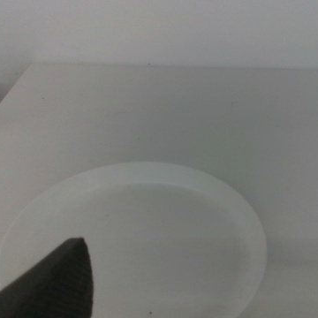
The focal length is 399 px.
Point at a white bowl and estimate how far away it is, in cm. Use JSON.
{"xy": [133, 238], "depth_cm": 32.3}
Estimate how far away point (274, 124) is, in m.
0.497
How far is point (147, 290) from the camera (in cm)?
28.3
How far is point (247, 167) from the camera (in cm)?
41.7
